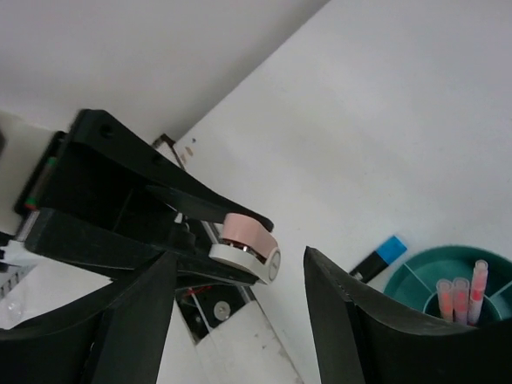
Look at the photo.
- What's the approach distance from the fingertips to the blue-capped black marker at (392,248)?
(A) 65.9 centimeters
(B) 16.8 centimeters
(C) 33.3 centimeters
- B
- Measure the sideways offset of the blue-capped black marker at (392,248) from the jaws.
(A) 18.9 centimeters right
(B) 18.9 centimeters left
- A
